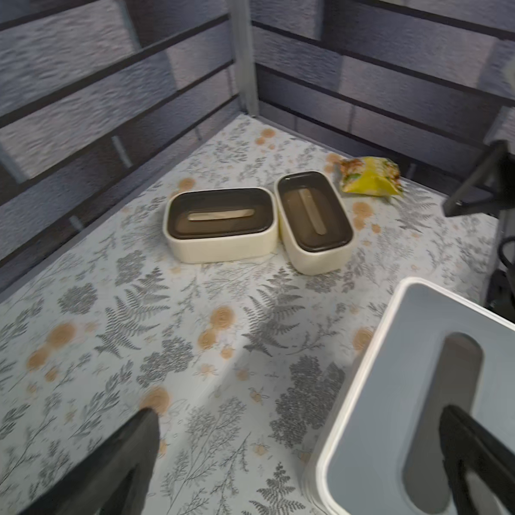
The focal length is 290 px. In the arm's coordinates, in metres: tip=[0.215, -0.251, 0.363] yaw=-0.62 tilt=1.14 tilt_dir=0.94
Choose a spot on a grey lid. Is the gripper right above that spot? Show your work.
Grey lid: at (386, 474)
Spot straight below the gripper: (291, 479)
Gap right in the image ≈ 0.057 m
Gap up in the image ≈ -0.008 m
Image right, in the arm's axes = (cos(yaw), sin(yaw)) = (cos(-0.62), sin(-0.62)) = (0.814, -0.581)
Image up, in the arm's axes = (-sin(yaw), cos(yaw)) = (0.581, 0.814)
Move = gap right × image right + gap up × image up = 0.057 × (0.814, -0.581) + (-0.008) × (0.581, 0.814) = (0.042, -0.040) m
Target = tip + move = (0.215, -0.251) + (0.042, -0.040) = (0.257, -0.291) m
Length of the move = √(0.042² + (-0.040)²) = 0.058 m
Lined up (within 0.02 m)? 0.058 ≥ 0.02, so no
